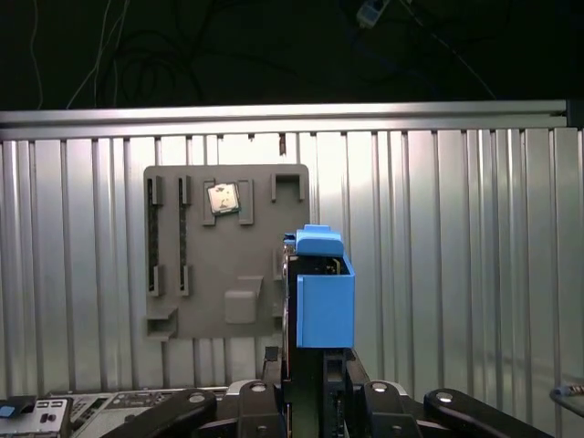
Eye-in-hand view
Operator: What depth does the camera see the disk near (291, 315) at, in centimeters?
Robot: 12.5 cm.
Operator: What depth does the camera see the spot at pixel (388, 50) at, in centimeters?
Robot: 130.7 cm.
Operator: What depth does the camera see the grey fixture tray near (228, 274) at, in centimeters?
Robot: 45.5 cm.
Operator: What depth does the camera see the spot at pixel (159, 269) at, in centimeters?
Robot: 43.4 cm.
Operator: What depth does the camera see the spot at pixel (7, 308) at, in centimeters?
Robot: 45.4 cm.
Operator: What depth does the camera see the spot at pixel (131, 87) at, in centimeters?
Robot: 127.0 cm.
